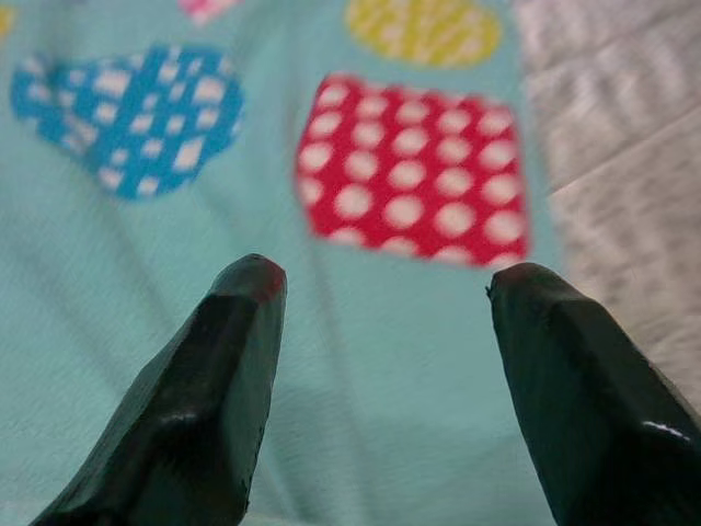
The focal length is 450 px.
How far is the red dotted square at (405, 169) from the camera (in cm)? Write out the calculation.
Actual span ≈ 13.7 cm
Edges: (297, 152), (524, 189)
Span in the image = sqrt((524 - 297)^2 + (189 - 152)^2) = 230 px
Depth = focal length * actual span / span in the image = 450 * 13.7 / 230 = 26.8 cm
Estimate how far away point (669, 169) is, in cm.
30.6
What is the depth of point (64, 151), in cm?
23.4
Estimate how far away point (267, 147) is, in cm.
25.7
